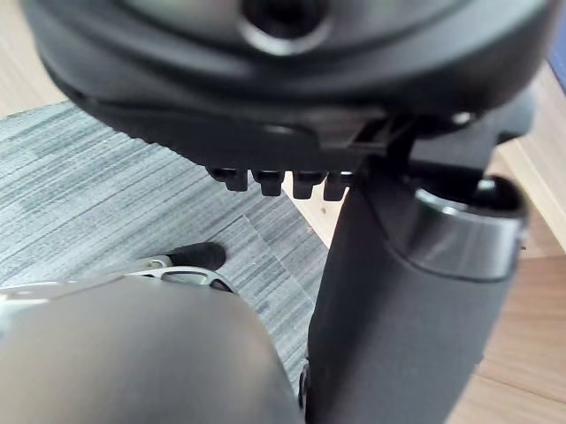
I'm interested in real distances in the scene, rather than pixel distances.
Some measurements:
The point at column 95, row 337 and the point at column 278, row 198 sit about 559 mm from each other.
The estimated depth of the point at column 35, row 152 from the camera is 507 mm.
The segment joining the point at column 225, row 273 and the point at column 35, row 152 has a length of 435 mm.
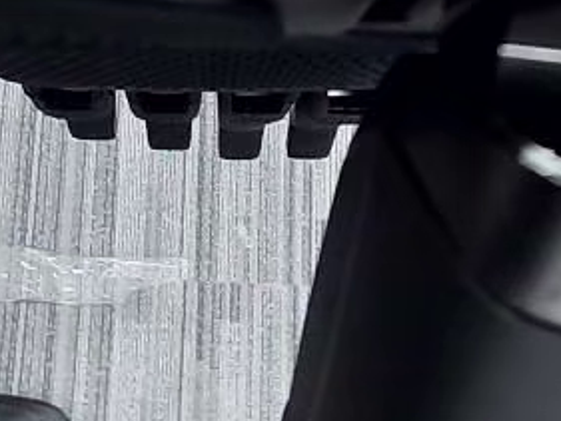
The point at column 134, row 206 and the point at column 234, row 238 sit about 113 mm from each other.
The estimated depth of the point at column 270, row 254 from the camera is 654 mm.
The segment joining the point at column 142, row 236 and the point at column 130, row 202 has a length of 38 mm.
